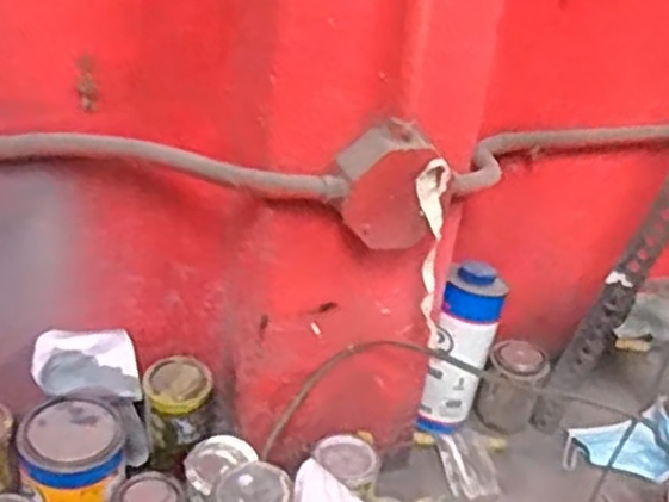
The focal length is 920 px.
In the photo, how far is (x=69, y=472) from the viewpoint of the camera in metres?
0.865

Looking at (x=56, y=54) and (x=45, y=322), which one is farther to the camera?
(x=45, y=322)

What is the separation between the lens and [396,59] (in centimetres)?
78.1

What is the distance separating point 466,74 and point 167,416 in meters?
0.462

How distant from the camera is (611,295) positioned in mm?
1047

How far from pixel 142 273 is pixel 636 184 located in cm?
61.0

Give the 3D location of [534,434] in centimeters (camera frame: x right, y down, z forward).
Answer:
(25.2, 23.1, 114.9)

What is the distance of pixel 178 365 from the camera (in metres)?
0.983

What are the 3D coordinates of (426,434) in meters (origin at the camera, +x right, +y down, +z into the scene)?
(0.111, 0.221, 1.106)

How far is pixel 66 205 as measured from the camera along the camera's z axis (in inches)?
34.28

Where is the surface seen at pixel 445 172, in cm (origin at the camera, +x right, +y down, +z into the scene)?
(9.8, -7.0, 81.3)

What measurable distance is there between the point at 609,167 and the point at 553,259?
0.451 ft

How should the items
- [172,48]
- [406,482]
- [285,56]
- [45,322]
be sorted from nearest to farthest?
[285,56], [172,48], [45,322], [406,482]

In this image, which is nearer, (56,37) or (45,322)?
(56,37)

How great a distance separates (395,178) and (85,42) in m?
0.300

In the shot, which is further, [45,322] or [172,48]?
[45,322]

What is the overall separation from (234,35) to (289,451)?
42.9 cm

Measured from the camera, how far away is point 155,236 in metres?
0.923

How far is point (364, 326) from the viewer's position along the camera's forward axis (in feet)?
3.025

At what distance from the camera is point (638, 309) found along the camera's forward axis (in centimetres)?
103.0

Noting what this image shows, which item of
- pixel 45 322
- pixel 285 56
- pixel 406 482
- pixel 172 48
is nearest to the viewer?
pixel 285 56

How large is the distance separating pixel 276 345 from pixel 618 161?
49.8 centimetres

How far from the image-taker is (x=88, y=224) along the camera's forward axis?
891mm
